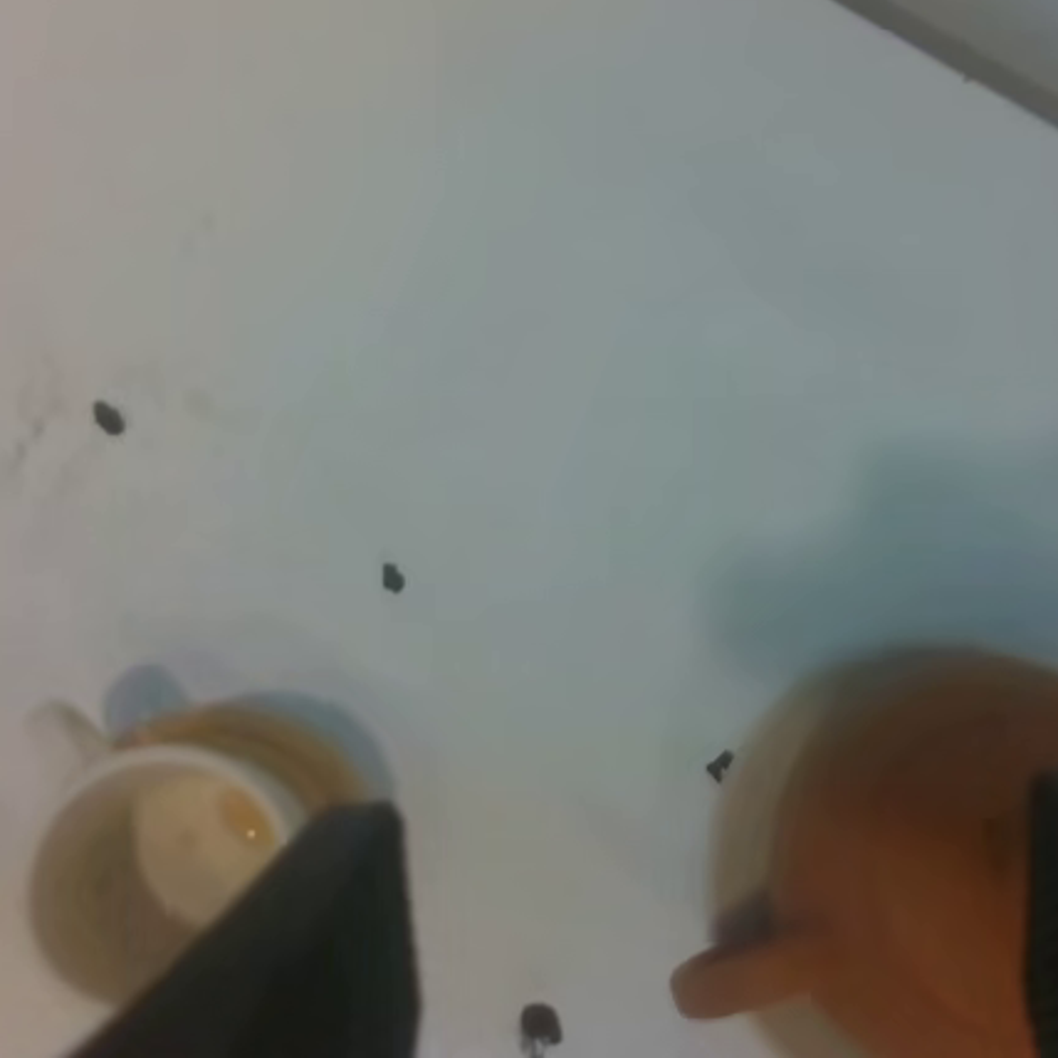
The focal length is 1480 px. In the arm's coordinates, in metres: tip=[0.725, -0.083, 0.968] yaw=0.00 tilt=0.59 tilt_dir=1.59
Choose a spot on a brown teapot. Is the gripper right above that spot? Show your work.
Brown teapot: pixel (901, 861)
Going straight down, the gripper lands at: (674, 802)
Offset right in the image ≈ 0.048 m
Offset up in the image ≈ -0.012 m
Image right, in the arm's axes = (cos(yaw), sin(yaw)) = (cos(0.00), sin(0.00)) = (1.000, 0.000)
Image up, in the arm's axes = (-sin(yaw), cos(yaw)) = (0.000, 1.000)
Move = offset right × image right + offset up × image up = 0.048 × (1.000, 0.000) + (-0.012) × (0.000, 1.000) = (0.048, -0.012) m
Target = tip + move = (0.725, -0.083) + (0.048, -0.012) = (0.773, -0.095) m
Length of the move = √(0.048² + (-0.012)²) = 0.049 m
Lined up (within 0.02 m)? 0.049 ≥ 0.02, so no
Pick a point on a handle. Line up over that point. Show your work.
Handle: pixel (70, 742)
Going straight down, the gripper lands at: (674, 802)
Offset right in the image ≈ -0.139 m
Offset up in the image ≈ 0.015 m
Image right, in the arm's axes = (cos(yaw), sin(yaw)) = (cos(0.00), sin(0.00)) = (1.000, 0.000)
Image up, in the arm's axes = (-sin(yaw), cos(yaw)) = (0.000, 1.000)
Move = offset right × image right + offset up × image up = -0.139 × (1.000, 0.000) + 0.015 × (0.000, 1.000) = (-0.139, 0.015) m
Target = tip + move = (0.725, -0.083) + (-0.139, 0.015) = (0.586, -0.068) m
Length of the move = √((-0.139)² + 0.015²) = 0.140 m
Lined up before moving (within 0.02 m)? 0.140 ≥ 0.02, so no
